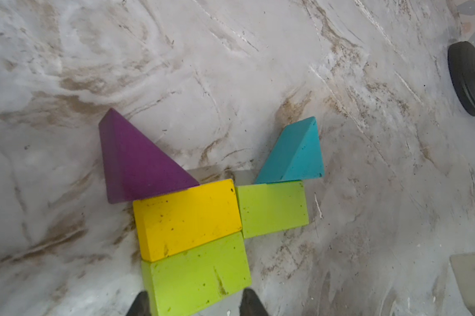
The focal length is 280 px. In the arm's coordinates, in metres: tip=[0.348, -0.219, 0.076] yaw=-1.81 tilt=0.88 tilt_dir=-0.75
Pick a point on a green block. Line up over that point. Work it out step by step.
Green block: pixel (197, 271)
Where the gripper would land: (134, 277)
Offset right in the picture ≈ 0.029 m
Offset up in the picture ≈ 0.002 m
Picture right, in the arm's axes = (cos(yaw), sin(yaw)) = (cos(-1.81), sin(-1.81)) = (-0.237, -0.972)
Picture up, in the arm's axes = (-sin(yaw), cos(yaw)) = (0.972, -0.237)
Move = offset right × picture right + offset up × picture up = 0.029 × (-0.237, -0.972) + 0.002 × (0.972, -0.237) = (-0.005, -0.029) m
New position = tip + move = (0.348, -0.219) + (-0.005, -0.029) = (0.343, -0.248) m
Length of the move = √((-0.005)² + (-0.029)²) = 0.029 m
Lined up before the move (within 0.02 m)? 0.029 ≥ 0.02, so no
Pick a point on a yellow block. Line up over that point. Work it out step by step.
Yellow block: pixel (186, 218)
Where the gripper would land: (134, 277)
Offset right in the picture ≈ 0.023 m
Offset up in the picture ≈ 0.027 m
Picture right, in the arm's axes = (cos(yaw), sin(yaw)) = (cos(-1.81), sin(-1.81)) = (-0.237, -0.972)
Picture up, in the arm's axes = (-sin(yaw), cos(yaw)) = (0.972, -0.237)
Move = offset right × picture right + offset up × picture up = 0.023 × (-0.237, -0.972) + 0.027 × (0.972, -0.237) = (0.021, -0.029) m
New position = tip + move = (0.348, -0.219) + (0.021, -0.029) = (0.369, -0.248) m
Length of the move = √(0.021² + (-0.029)²) = 0.036 m
Lined up before the move (within 0.02 m)? 0.036 ≥ 0.02, so no
